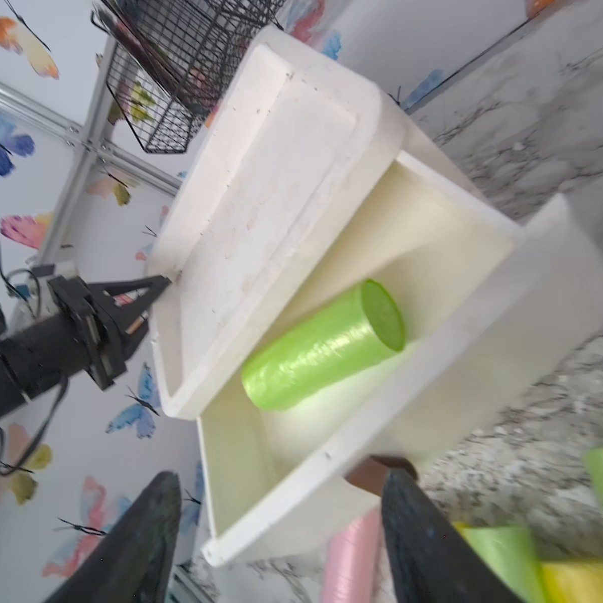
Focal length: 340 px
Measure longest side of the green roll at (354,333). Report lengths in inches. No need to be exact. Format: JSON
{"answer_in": 5}

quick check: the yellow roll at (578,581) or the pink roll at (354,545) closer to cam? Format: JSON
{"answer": "yellow roll"}

